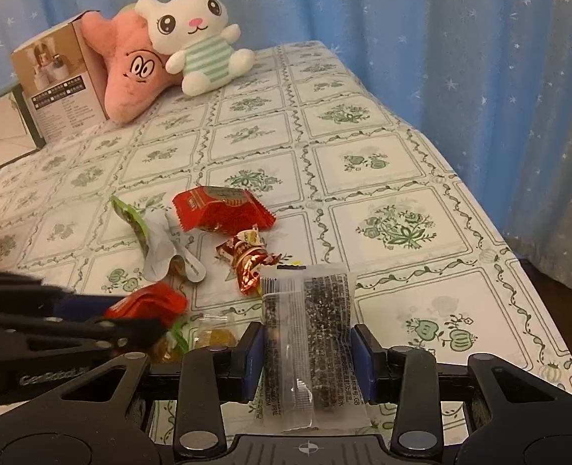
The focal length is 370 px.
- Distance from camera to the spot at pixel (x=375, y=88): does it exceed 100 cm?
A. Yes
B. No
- B
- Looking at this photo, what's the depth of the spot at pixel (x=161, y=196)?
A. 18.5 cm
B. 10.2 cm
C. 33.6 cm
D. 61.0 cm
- C
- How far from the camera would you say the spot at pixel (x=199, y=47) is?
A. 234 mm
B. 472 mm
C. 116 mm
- B
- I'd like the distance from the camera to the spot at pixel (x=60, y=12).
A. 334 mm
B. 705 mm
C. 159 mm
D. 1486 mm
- B
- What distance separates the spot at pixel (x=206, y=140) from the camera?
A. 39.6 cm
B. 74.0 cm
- A
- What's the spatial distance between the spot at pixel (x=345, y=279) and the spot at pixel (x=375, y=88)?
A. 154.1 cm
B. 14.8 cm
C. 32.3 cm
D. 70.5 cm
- D
